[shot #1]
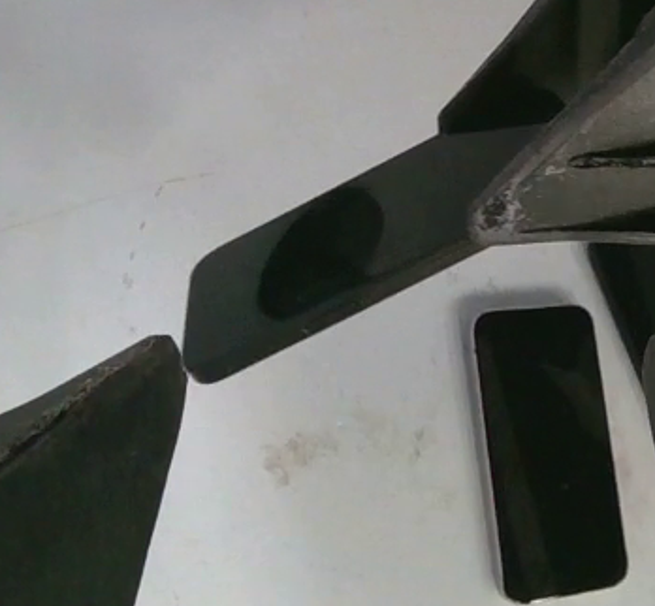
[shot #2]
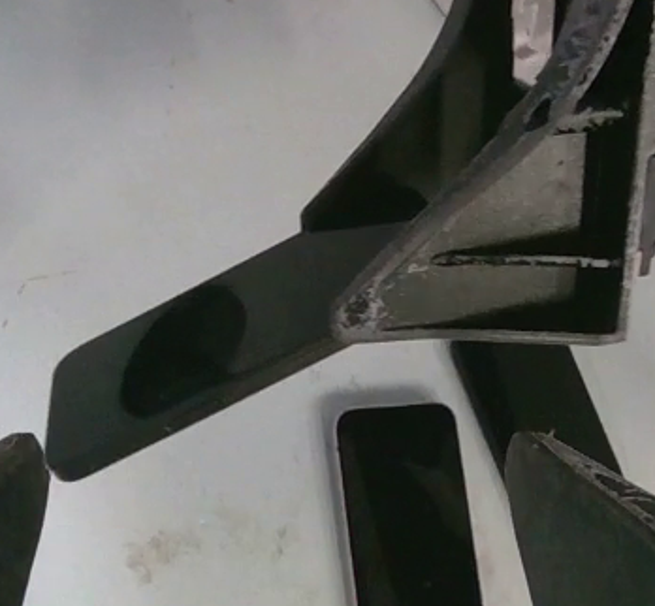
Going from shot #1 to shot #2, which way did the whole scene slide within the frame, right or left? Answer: left
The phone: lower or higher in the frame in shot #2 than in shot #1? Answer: lower
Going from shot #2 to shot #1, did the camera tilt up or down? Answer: down
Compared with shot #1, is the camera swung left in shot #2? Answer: no
